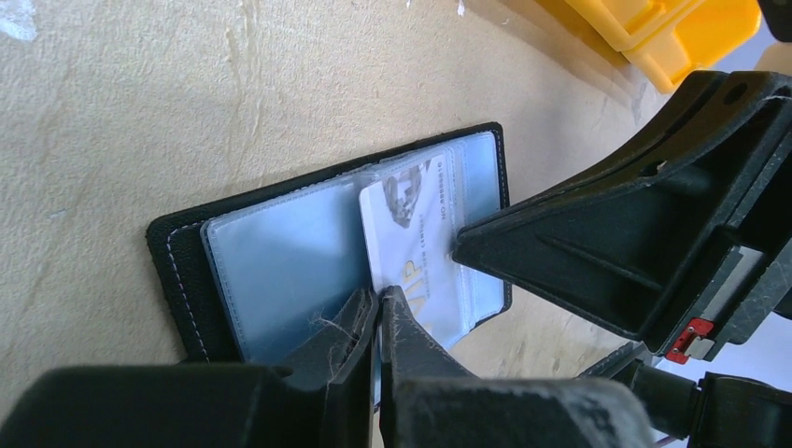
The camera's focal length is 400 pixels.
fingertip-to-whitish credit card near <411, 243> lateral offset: 0.01 m to the right.
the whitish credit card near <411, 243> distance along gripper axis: 0.02 m.
